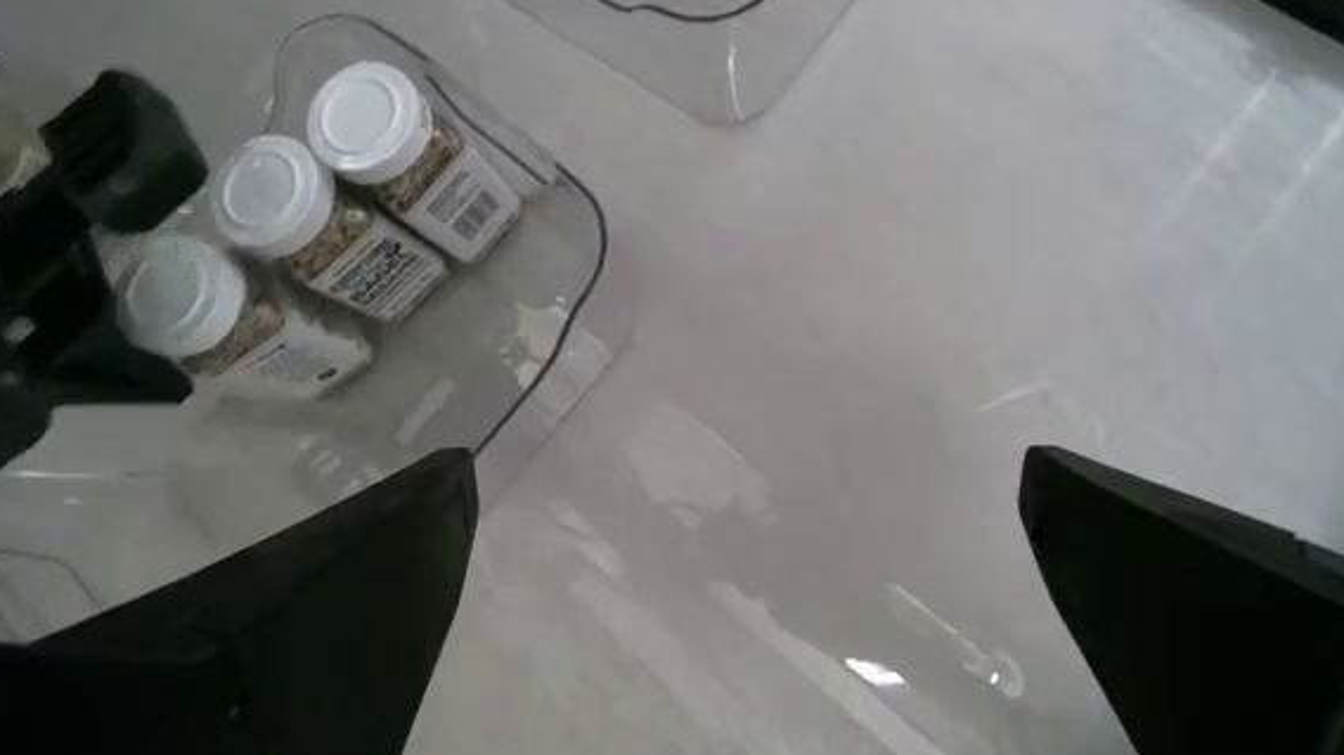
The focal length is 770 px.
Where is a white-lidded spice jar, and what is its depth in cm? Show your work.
Pixel: (393, 147)
Endpoints: (375, 198), (449, 124)
Size in the image = √((449 − 375)² + (198 − 124)²) = 105 px
Physical size ≈ 4.1 cm
Distance from the camera = focal length × physical size ÷ size in the image = 770 × 4.1 ÷ 105 = 30.1 cm
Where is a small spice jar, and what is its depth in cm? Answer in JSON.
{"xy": [209, 313], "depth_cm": 28.4}
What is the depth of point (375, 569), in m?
0.079
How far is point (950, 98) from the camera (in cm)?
37.4
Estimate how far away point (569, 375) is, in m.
0.374
